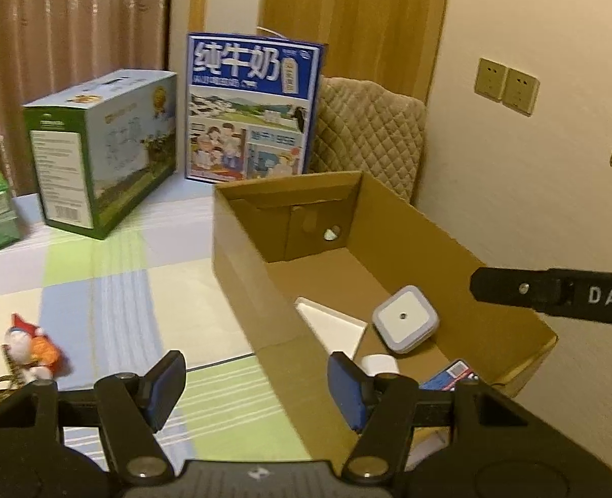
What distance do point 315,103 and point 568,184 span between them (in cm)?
55.6

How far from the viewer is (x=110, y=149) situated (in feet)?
1.536

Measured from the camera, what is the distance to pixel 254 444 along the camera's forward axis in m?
0.303

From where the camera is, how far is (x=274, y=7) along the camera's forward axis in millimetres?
609

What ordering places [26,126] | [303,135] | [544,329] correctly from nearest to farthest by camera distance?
[544,329] < [26,126] < [303,135]

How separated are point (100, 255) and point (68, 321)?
12.9cm

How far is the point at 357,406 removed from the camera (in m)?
0.105

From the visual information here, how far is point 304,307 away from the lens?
1.488 ft

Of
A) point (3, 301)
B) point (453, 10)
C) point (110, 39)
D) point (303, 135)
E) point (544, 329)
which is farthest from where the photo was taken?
point (110, 39)

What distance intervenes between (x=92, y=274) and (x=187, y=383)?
21.3 cm

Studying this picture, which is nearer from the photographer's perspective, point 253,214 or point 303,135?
point 253,214

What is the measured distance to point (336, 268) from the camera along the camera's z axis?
53.5 centimetres

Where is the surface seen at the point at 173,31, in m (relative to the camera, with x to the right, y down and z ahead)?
(-0.451, -0.790, 1.139)

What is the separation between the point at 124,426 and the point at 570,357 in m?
0.925

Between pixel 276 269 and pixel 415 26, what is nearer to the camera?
pixel 276 269

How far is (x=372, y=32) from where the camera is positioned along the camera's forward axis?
739mm

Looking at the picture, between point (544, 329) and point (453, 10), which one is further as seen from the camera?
point (453, 10)

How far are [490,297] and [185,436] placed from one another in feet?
0.894

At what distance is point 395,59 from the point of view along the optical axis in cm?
81.1

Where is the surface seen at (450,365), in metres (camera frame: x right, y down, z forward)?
(0.158, 0.122, 0.373)

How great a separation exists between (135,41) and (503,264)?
4.739 ft

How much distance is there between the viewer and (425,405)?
0.092 metres

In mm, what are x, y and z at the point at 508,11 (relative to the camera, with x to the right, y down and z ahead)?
(485, -540, 650)
